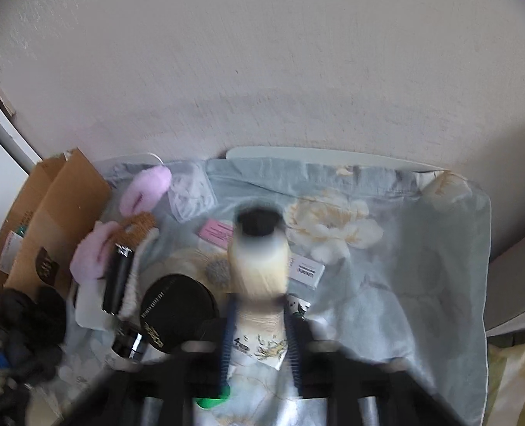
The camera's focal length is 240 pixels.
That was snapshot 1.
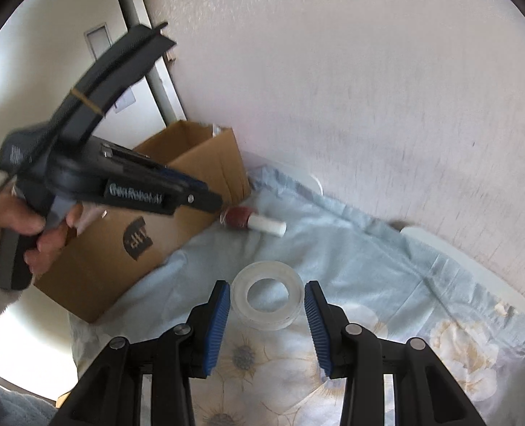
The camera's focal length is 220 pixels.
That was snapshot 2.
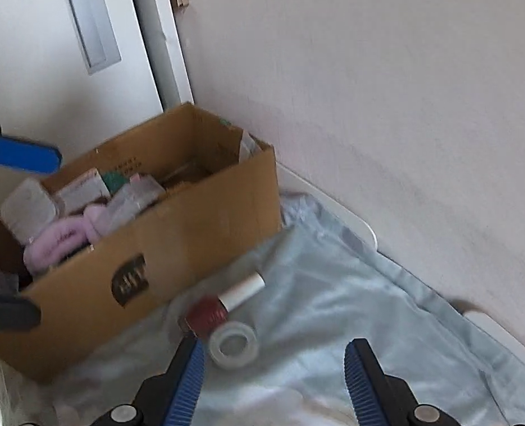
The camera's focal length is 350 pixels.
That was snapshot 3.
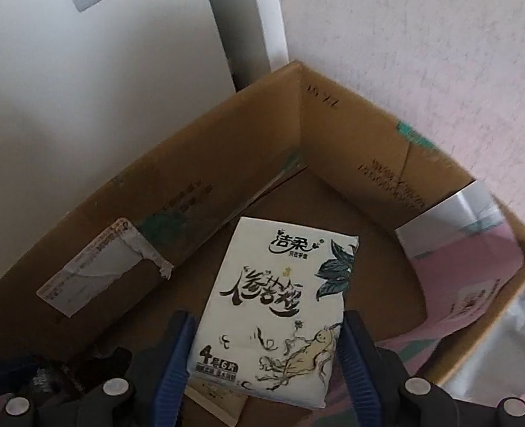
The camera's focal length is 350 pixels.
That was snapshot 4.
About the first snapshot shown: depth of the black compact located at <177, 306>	184 mm.
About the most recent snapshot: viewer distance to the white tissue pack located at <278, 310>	107 mm.
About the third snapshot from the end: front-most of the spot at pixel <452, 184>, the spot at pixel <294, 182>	The spot at pixel <452, 184>.
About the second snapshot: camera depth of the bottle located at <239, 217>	269 mm.
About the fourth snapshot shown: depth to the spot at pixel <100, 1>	183 mm.
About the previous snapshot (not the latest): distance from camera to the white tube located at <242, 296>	346 mm.
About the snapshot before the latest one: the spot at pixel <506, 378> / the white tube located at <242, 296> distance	289 mm.
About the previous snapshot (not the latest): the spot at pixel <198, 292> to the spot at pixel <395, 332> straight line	213 mm.
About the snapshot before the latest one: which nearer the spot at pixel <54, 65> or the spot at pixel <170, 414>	The spot at pixel <170, 414>.
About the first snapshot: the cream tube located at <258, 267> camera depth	116 mm.
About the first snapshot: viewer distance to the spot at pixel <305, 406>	142 mm.
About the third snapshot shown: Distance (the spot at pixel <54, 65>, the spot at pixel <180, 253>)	363 mm.
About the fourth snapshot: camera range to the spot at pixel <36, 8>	155 mm.
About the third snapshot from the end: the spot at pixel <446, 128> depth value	108 mm.
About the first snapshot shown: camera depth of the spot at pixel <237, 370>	169 mm.
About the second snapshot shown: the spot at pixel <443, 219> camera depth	150 mm.
